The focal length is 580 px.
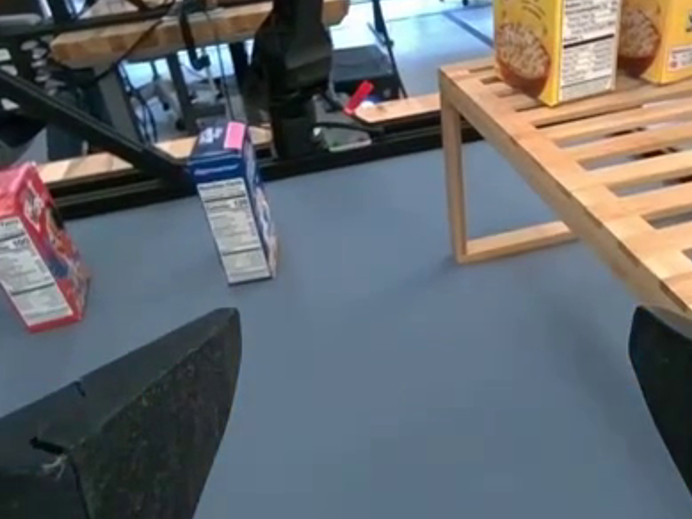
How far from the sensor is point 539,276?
0.467 metres

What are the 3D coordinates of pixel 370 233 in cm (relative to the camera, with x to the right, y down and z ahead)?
(2.5, -2.5, 56.1)

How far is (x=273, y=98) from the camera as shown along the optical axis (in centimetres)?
63.3

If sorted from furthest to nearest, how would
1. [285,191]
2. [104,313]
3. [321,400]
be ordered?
1. [285,191]
2. [104,313]
3. [321,400]

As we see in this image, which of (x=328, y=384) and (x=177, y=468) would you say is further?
(x=328, y=384)

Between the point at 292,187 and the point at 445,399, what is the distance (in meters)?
0.365

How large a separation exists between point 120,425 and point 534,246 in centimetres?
46.8

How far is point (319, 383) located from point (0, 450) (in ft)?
1.168

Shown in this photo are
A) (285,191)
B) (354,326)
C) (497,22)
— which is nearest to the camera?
(497,22)

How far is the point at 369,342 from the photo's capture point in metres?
0.437

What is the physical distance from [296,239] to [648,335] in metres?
0.491

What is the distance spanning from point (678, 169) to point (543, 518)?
0.634 feet

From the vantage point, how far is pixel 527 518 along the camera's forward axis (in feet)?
1.004

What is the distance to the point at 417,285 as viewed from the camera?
0.482 meters

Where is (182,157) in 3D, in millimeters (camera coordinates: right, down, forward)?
(-204, -130, 745)

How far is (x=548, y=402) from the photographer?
0.363m

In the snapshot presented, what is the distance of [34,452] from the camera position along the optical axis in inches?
2.44

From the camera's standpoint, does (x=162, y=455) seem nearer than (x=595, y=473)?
Yes

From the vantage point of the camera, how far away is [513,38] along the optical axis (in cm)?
33.8

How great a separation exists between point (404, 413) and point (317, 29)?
40.4 centimetres

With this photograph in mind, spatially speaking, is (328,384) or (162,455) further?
(328,384)

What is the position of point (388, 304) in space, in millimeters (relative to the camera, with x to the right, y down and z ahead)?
(36, 36, 469)

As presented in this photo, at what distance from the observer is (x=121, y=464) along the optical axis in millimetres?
71
